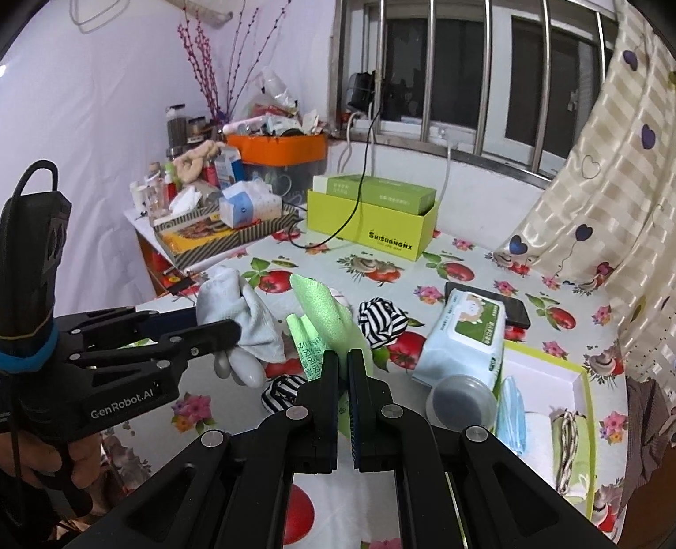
* **distance camera to pixel (467, 350):** 0.259 m.
* **nearest pick (pixel (127, 332), pixel (155, 305)):** Pixel (127, 332).
* **pixel (127, 191) ↔ pixel (467, 350) distance:** 1.212 m.
* **distance from pixel (127, 332) to pixel (155, 305):** 0.290 m.
